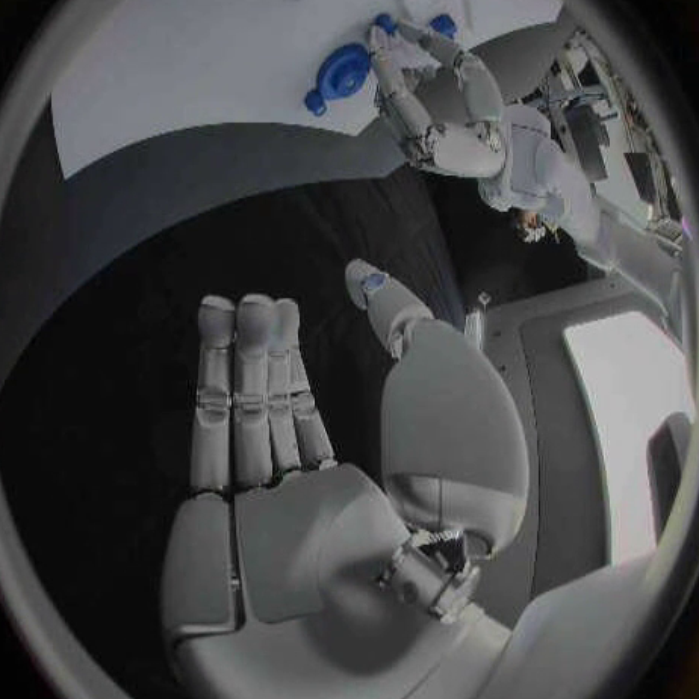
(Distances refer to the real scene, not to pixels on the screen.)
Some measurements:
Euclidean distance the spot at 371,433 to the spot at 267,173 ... 81.5 centimeters
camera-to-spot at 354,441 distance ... 77.6 centimeters
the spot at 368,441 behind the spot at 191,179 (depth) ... 68.0 centimeters
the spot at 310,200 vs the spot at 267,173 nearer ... The spot at 267,173
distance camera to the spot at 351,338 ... 86.0 centimeters
